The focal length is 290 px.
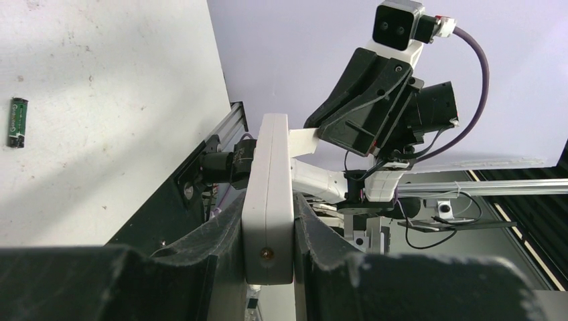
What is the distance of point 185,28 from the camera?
544 millimetres

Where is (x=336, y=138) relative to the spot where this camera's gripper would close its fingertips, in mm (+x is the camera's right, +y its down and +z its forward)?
(55, -41, 118)

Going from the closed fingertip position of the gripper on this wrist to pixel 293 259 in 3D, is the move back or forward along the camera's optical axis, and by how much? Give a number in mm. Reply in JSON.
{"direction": "back", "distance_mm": 39}

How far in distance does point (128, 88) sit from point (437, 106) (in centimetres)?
39.5

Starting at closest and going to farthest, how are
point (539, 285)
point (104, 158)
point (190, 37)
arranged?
point (104, 158) < point (190, 37) < point (539, 285)

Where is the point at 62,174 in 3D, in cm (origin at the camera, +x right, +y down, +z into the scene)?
(-22.4, 1.1, 29.2)

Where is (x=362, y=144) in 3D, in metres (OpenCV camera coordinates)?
(0.082, -0.020, 0.296)

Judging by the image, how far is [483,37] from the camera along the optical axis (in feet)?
2.262

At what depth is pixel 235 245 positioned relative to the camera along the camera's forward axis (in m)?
0.095

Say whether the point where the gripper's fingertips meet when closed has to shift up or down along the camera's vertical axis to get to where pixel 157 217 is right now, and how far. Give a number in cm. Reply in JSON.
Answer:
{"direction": "down", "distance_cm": 6.5}

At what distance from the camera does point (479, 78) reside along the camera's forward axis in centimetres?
74.6

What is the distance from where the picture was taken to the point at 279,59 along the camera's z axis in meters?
0.750

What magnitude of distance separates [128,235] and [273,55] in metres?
0.552

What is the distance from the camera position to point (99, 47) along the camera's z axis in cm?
34.4

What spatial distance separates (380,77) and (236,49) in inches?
21.91

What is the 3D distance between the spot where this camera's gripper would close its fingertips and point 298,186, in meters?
0.421

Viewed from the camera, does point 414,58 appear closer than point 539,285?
Yes

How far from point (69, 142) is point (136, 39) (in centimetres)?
18.9

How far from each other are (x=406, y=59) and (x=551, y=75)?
2.315 feet

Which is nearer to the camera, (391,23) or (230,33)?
(391,23)

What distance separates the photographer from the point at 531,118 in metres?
0.793

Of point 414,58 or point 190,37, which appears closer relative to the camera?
point 414,58

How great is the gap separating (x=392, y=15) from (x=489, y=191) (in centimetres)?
74.5

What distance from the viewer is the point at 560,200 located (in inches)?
103.38

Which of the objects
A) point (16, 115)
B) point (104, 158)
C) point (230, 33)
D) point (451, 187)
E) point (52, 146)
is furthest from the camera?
point (451, 187)

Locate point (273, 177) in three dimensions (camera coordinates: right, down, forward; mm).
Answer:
(-4, 6, 131)

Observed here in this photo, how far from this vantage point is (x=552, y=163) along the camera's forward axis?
87.2 centimetres
